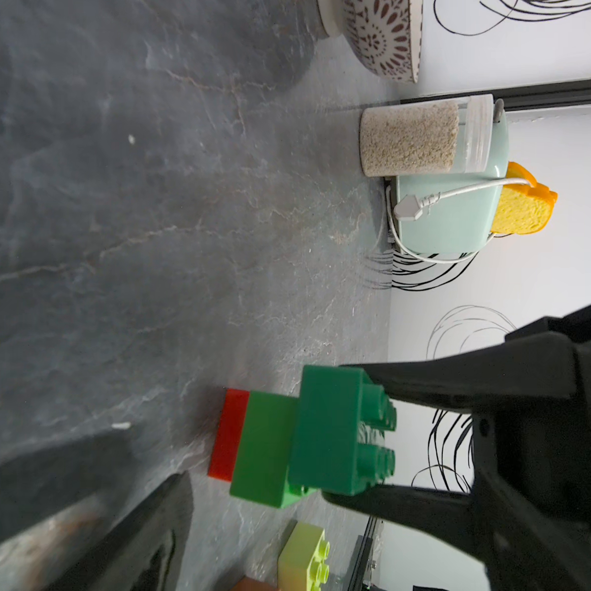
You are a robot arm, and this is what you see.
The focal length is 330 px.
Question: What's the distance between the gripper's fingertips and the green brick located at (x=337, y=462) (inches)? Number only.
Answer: 0.4

